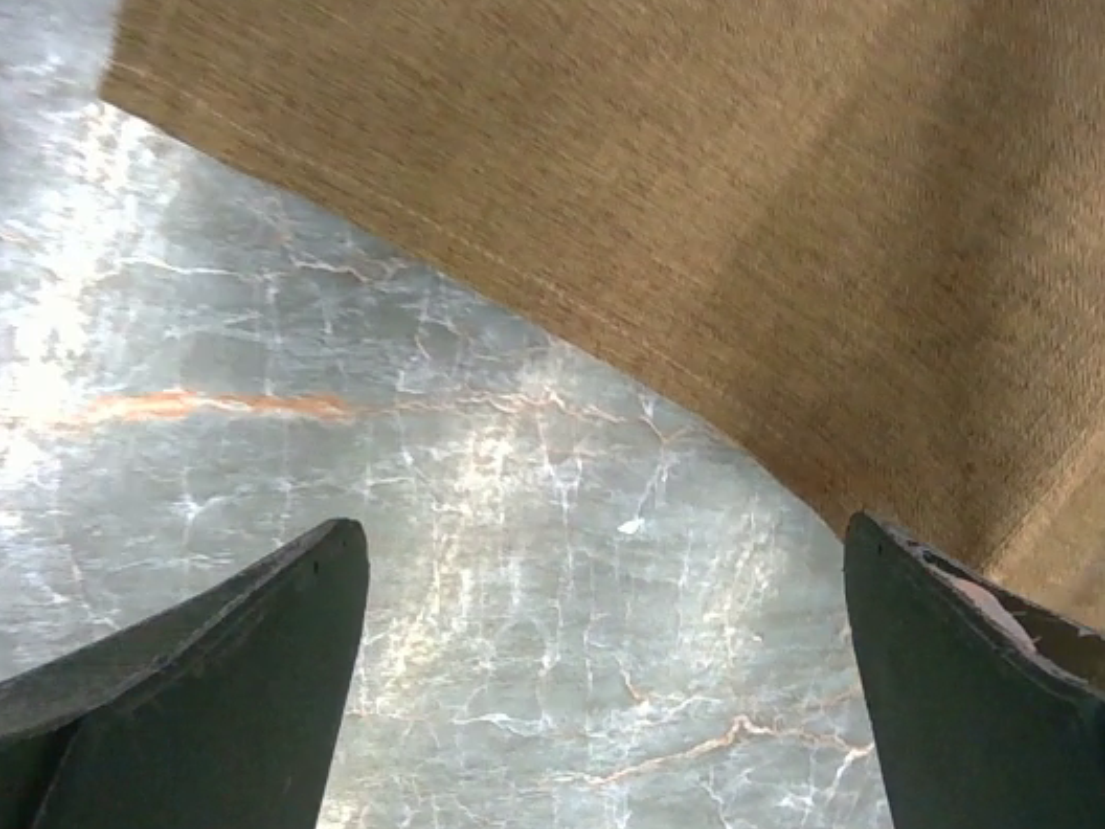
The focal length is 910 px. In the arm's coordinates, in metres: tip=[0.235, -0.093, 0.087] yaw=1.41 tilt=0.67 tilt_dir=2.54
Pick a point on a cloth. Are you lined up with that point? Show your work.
Cloth: at (915, 178)
Where the gripper would land if it went straight down: (498, 417)
Gap right in the image ≈ 0.083 m
Gap up in the image ≈ 0.056 m
Image right, in the arm's axes = (cos(yaw), sin(yaw)) = (cos(1.41), sin(1.41)) = (0.160, 0.987)
Image up, in the arm's axes = (-sin(yaw), cos(yaw)) = (-0.987, 0.160)
Move = gap right · image right + gap up · image up = 0.083 · (0.160, 0.987) + 0.056 · (-0.987, 0.160) = (-0.042, 0.091) m
Goal = tip + move = (0.235, -0.093) + (-0.042, 0.091) = (0.193, -0.002) m
Distance to move = √((-0.042)² + 0.091²) = 0.100 m
Lined up (within 0.02 m)? 0.100 ≥ 0.02, so no
